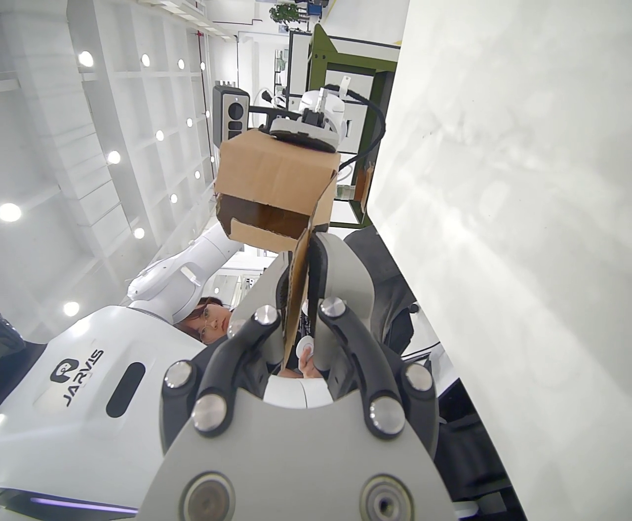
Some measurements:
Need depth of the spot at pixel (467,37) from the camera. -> Approximately 28.2 cm.
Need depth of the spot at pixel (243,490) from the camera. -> Approximately 4.4 cm.
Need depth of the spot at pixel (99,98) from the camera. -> Approximately 376.5 cm.
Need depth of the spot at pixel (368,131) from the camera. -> Approximately 108.7 cm.
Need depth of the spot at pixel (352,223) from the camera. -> Approximately 120.1 cm.
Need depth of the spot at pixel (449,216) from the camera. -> Approximately 33.5 cm.
